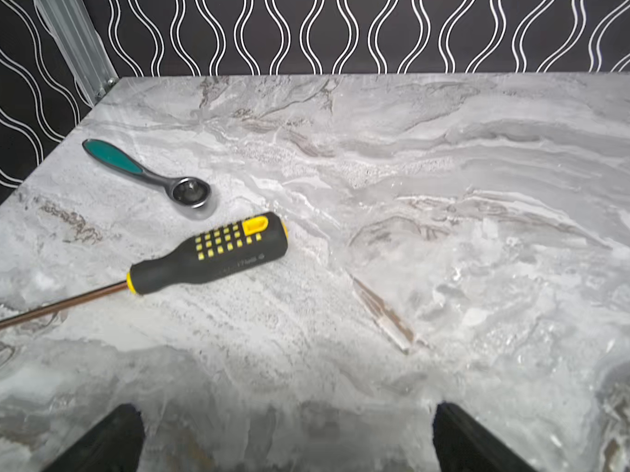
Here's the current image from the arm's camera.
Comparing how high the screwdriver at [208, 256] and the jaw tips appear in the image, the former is higher.
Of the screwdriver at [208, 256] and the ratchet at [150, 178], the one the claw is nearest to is the screwdriver.
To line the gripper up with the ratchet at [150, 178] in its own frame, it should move 11.3 cm to the left and 2.2 cm up.
